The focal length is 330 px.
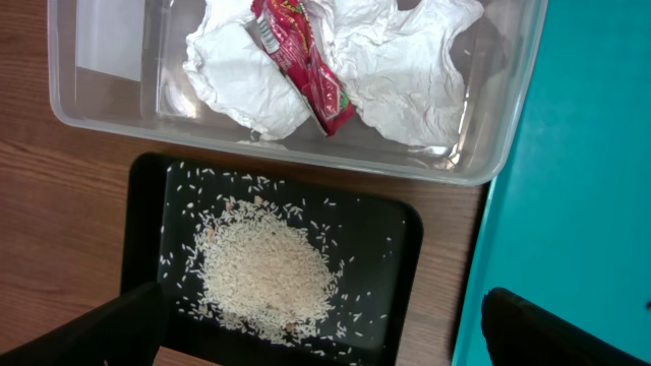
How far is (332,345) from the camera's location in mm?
323

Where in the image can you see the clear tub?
[509,121]

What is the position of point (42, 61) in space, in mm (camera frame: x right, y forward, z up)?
(-318, 366, 137)

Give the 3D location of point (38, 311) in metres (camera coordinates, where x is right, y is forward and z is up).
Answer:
(-0.357, 0.405, -0.158)

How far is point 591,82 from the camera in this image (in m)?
0.255

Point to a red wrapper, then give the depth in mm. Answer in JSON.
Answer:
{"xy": [304, 70], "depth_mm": 267}

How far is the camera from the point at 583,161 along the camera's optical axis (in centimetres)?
26.1

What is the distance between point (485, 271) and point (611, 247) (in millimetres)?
97

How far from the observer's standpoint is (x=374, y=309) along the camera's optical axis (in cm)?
31.1

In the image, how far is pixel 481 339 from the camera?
0.293m

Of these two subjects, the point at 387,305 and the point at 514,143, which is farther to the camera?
the point at 387,305

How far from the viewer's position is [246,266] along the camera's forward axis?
33.2 centimetres

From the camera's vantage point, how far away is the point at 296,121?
0.279 m

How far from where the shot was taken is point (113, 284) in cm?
37.6

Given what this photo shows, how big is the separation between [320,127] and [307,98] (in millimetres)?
27

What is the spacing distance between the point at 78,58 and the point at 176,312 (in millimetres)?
261

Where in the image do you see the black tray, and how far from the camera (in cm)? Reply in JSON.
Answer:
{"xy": [148, 224], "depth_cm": 33.6}

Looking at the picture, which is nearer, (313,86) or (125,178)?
(313,86)

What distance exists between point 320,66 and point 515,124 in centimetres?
15.2
